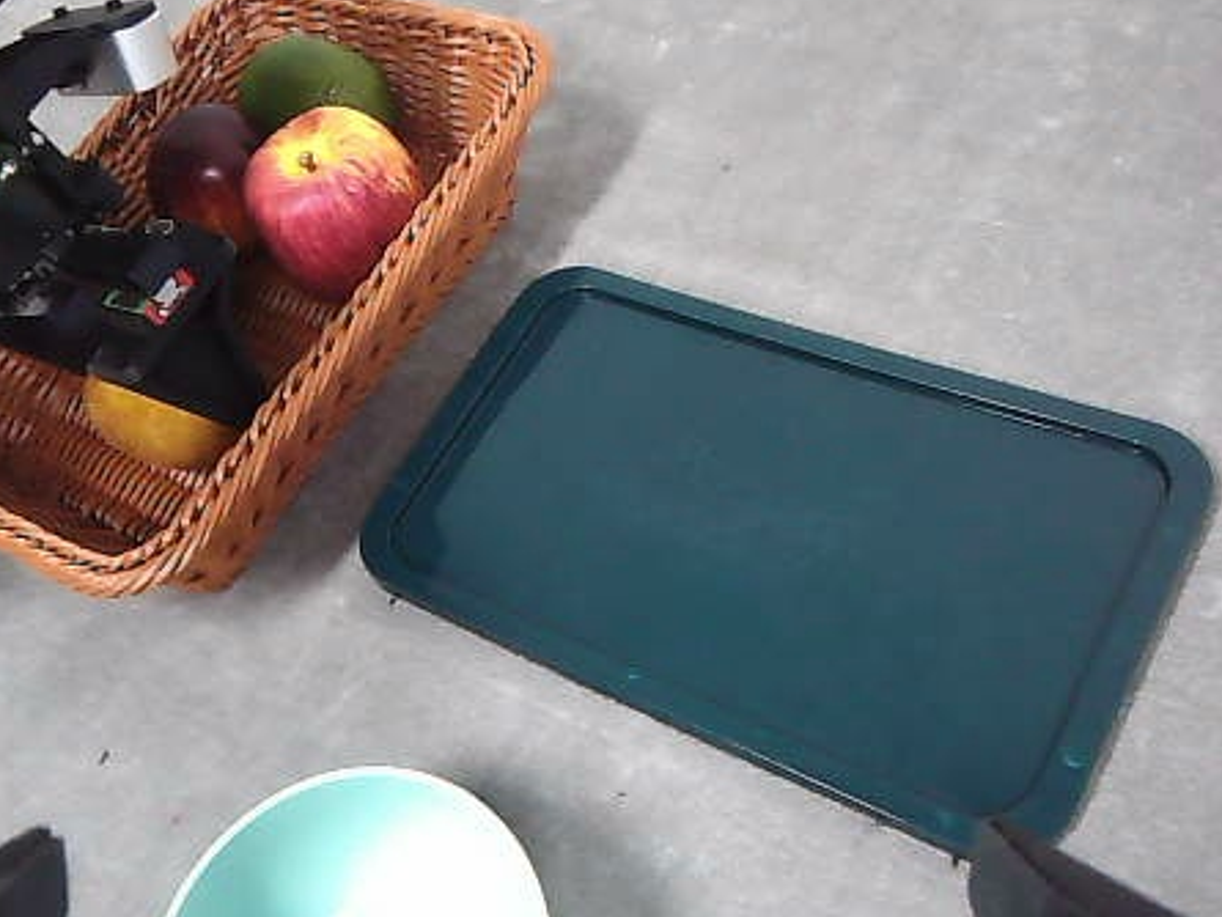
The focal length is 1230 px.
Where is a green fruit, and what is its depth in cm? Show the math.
Pixel: (314, 80)
Edge pixels: (241, 88), (383, 75)
Size in pixels = √((383 - 241)² + (88 - 75)²) = 143 px
True size ≈ 6.4 cm
Depth = focal length × true size / size in pixels = 1230 × 6.4 / 143 = 55.0 cm
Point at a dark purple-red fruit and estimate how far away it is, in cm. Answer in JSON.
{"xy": [201, 168], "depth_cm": 52.2}
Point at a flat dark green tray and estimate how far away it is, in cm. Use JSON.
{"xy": [803, 544], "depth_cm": 43.1}
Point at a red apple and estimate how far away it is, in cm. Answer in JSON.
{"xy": [333, 190], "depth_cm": 48.1}
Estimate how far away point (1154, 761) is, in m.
0.369
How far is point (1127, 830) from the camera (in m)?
0.362
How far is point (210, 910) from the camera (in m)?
0.376
